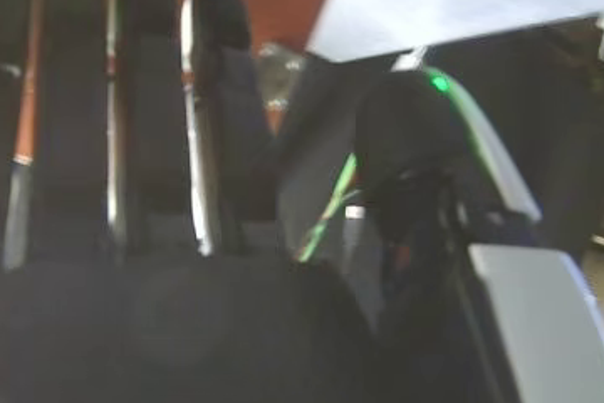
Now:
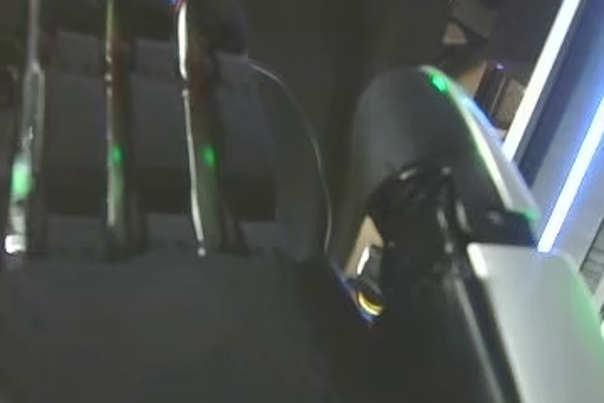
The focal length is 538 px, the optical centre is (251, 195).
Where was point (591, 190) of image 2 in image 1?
out of view
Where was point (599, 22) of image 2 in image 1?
out of view
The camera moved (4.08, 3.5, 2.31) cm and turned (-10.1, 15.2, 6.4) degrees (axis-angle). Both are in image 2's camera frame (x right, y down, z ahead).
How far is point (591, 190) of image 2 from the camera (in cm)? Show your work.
Same point in image 1: out of view, so can't triangulate
Estimated depth ≈ 44.5 cm
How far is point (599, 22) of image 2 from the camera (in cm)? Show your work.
Same point in image 1: out of view, so can't triangulate
Estimated depth ≈ 45.9 cm
